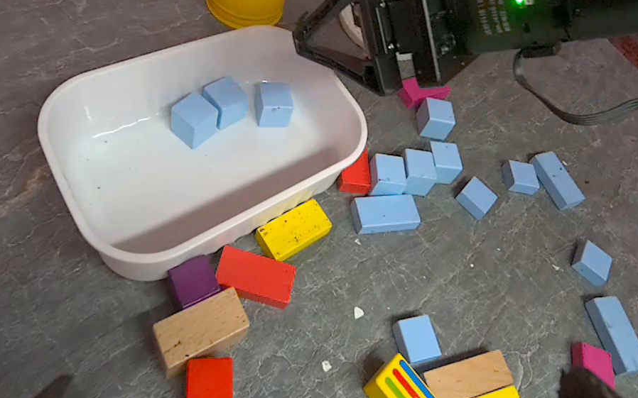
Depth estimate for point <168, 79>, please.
Point <168, 79> sits about 16.5 inches away.
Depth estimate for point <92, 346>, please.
Close to 13.7 inches.
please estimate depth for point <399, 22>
Maybe 9.4 inches.
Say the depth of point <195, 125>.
Approximately 16.4 inches.
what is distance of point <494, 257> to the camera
I'd estimate 18.6 inches.
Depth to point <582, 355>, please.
I'd say 17.0 inches.
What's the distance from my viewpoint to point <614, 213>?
Somewhere near 21.4 inches.
